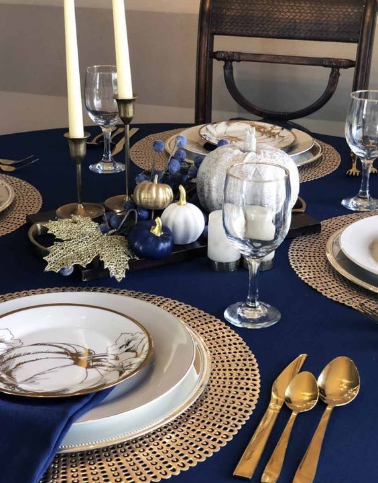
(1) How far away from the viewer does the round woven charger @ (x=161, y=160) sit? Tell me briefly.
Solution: The depth is 1.91 m.
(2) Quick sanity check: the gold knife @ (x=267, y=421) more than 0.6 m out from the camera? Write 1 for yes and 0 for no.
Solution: 1
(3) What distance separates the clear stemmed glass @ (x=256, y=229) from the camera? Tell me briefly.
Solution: Its depth is about 1.33 m.
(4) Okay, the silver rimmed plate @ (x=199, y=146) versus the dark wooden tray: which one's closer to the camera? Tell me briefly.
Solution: The dark wooden tray is nearer.
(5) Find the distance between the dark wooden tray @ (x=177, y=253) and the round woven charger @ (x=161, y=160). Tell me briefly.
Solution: Roughly 0.43 m in a straight line.
